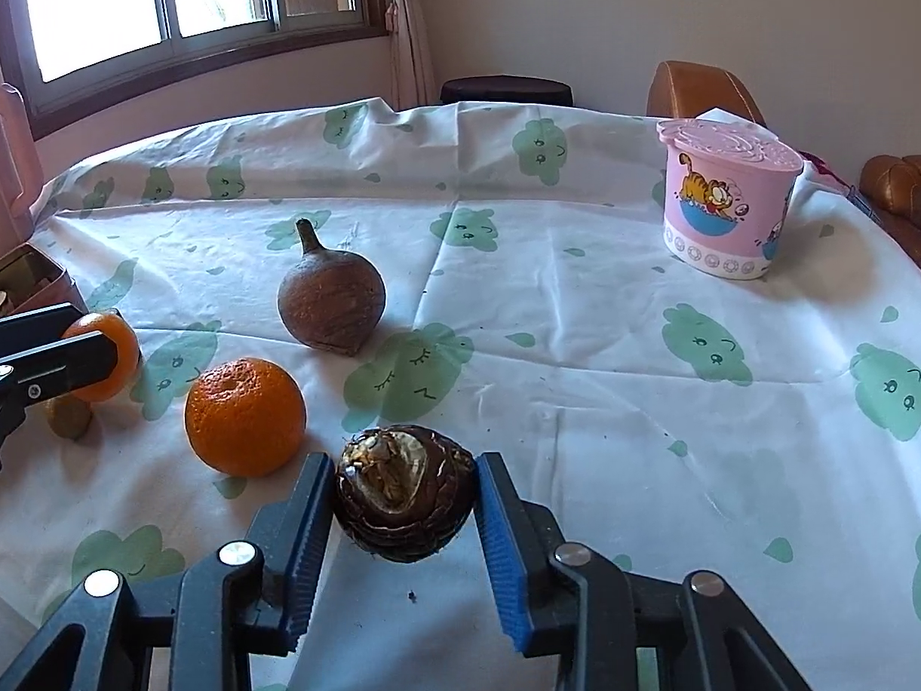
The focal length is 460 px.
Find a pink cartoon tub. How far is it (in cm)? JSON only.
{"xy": [732, 178], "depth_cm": 20.2}
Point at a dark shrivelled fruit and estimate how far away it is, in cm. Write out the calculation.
Location: (404, 480)
Endpoints: (338, 465), (466, 517)
Span in pixels = √((466 − 338)² + (517 − 465)²) = 138 px
Real span ≈ 3.4 cm
Depth = focal length × real span ÷ span in pixels = 460 × 3.4 ÷ 138 = 11.3 cm
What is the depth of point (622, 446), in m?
0.159
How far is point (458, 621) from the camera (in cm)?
11.7
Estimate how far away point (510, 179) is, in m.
0.337
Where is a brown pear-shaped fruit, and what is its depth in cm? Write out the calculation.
Location: (333, 297)
Endpoints: (284, 277), (384, 303)
Span in pixels = √((384 − 284)² + (303 − 277)²) = 103 px
Real span ≈ 4.7 cm
Depth = focal length × real span ÷ span in pixels = 460 × 4.7 ÷ 103 = 21.0 cm
